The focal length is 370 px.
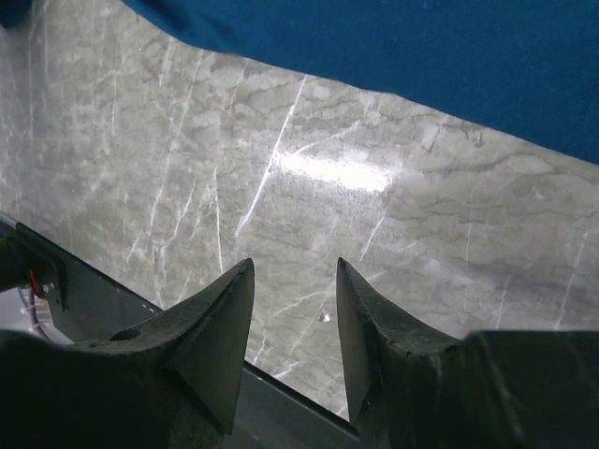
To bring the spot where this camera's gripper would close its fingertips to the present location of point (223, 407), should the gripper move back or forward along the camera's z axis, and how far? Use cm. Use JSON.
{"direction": "back", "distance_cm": 5.1}

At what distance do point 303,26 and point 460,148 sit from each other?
0.099 meters

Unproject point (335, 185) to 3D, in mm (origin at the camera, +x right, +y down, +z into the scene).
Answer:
(16, -20, 203)

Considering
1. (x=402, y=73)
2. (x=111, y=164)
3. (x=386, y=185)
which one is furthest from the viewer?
(x=111, y=164)

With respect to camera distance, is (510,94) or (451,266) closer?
(510,94)

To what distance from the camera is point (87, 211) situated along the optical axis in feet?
1.193

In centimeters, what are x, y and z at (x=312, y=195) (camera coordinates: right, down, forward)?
(0.3, -1.6, 21.3)

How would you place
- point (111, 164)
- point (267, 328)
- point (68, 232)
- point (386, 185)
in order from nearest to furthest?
1. point (386, 185)
2. point (267, 328)
3. point (111, 164)
4. point (68, 232)

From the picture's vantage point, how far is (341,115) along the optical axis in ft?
0.624

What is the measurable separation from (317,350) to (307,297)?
0.125 feet

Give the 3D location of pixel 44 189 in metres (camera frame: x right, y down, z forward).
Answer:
(-0.292, -0.037, 0.404)

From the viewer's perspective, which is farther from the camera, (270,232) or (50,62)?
(50,62)

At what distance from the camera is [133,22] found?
0.838 feet

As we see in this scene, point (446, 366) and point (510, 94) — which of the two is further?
point (510, 94)

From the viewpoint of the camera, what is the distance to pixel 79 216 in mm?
377

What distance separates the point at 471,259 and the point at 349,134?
86 mm

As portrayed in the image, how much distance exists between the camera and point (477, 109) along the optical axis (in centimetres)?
15.4

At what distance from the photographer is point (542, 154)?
0.483 ft

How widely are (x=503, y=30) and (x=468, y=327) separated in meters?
0.135

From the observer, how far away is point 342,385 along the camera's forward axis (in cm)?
24.1

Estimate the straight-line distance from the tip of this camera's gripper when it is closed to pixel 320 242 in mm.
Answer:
71

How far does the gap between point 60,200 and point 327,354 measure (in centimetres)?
33.4

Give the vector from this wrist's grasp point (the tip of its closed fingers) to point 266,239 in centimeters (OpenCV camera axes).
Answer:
(-2.1, -0.7, 9.3)

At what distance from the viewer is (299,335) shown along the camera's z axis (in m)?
0.249

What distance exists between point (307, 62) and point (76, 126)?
0.255 m

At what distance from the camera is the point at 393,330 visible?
0.078 m

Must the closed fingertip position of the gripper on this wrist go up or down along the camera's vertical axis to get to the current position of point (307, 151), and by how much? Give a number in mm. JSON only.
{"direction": "up", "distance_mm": 59}
